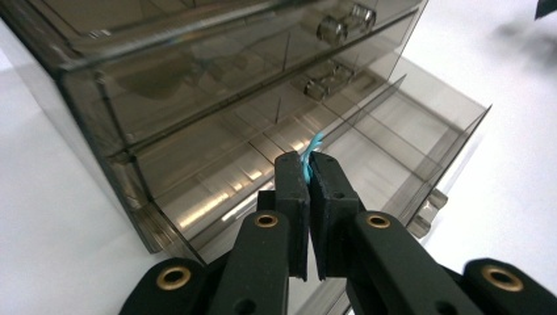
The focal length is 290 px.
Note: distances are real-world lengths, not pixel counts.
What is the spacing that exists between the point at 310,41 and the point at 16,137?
0.19 meters

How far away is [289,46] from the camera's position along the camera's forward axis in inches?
4.84

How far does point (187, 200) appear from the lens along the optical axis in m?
0.17

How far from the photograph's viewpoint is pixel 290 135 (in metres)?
0.21

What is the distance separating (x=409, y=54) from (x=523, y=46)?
183 millimetres

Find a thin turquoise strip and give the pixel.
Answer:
(309, 155)

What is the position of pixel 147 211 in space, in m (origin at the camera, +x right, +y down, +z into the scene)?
(-0.053, 0.022, 0.116)

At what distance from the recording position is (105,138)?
0.272 feet

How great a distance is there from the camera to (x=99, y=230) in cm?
14.7

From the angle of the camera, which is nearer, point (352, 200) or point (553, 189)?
point (352, 200)

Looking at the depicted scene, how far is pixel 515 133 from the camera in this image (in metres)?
0.25

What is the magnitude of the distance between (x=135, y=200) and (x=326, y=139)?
138mm

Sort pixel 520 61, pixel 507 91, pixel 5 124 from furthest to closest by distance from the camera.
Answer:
pixel 520 61
pixel 507 91
pixel 5 124

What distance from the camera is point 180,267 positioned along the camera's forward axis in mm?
59

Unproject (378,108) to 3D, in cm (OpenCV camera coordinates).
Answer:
(8.4, -4.2, 23.9)

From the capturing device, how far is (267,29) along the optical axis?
0.353 feet

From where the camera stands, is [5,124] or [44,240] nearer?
[44,240]

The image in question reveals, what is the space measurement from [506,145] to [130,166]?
279 millimetres
